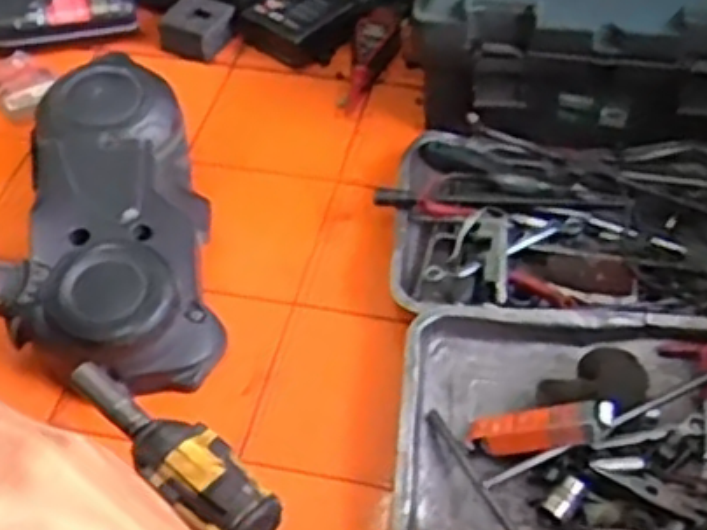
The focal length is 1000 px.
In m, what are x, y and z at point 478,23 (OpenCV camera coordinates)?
(0.136, -0.262, 1.084)

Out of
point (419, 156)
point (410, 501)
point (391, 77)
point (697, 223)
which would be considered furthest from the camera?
point (391, 77)

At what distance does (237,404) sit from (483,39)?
476 mm

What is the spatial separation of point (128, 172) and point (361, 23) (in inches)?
16.20

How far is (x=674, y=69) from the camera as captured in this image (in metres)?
1.06

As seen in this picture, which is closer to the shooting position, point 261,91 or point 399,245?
point 399,245

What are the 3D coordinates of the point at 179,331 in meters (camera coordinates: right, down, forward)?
(-0.174, 0.067, 1.005)

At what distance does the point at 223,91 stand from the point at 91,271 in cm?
43.8

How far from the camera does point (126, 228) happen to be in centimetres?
105.3

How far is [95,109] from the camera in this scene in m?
1.13

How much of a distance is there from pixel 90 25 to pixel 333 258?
1.664 ft

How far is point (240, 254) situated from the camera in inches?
43.38

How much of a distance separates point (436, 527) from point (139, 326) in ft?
1.16

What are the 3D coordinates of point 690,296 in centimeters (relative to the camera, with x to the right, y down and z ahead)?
(34.5, 3.2, 101.5)

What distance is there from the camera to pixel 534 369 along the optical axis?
0.98 meters

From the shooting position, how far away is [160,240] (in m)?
1.04

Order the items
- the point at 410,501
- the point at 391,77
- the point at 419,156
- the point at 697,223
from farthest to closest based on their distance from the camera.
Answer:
the point at 391,77 → the point at 419,156 → the point at 697,223 → the point at 410,501

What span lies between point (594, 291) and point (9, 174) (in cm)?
77.7

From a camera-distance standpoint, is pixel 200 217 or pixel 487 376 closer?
pixel 487 376

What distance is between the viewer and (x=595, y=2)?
1.15 metres

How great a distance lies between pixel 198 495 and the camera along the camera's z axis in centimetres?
66.2

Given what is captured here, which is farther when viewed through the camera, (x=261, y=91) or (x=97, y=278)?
(x=261, y=91)

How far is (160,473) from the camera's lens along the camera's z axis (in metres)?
0.67
